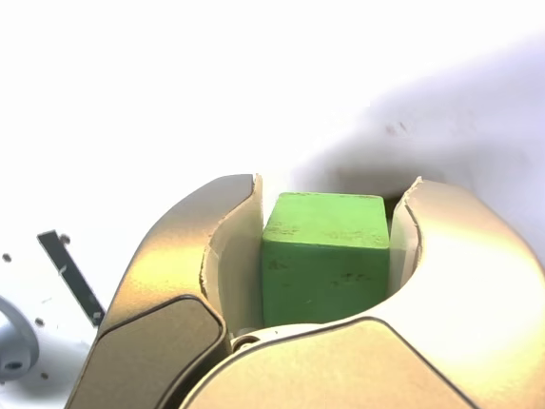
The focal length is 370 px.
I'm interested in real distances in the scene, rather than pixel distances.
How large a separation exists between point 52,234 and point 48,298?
6.7 cm

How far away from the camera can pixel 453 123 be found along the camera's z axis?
21.2cm

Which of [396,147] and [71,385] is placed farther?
[71,385]

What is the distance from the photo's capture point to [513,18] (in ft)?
0.63

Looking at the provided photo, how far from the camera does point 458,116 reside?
21.1 centimetres

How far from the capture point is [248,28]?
20.9 centimetres

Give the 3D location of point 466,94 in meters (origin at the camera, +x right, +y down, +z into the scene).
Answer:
(0.106, -0.060, 0.206)

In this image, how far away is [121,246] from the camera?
27.9 centimetres

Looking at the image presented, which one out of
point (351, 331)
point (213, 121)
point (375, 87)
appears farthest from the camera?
point (213, 121)

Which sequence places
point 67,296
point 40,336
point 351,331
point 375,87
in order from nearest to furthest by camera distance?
point 351,331
point 375,87
point 67,296
point 40,336

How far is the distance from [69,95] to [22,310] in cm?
20.8

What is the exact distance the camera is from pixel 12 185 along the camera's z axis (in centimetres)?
27.2

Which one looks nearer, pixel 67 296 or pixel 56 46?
pixel 56 46

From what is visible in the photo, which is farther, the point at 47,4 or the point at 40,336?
the point at 40,336

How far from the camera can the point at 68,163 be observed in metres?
0.26

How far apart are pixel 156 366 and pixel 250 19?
196mm

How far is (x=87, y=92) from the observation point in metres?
0.24

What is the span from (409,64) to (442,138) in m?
0.05

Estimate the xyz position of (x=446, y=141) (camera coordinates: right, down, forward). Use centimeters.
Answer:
(10.0, -3.6, 21.7)

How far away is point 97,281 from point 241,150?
0.549 ft

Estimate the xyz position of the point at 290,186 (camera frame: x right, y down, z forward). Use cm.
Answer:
(1.1, -1.1, 24.1)

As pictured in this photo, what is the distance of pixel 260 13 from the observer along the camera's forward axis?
0.675ft

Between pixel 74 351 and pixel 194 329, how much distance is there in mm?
336
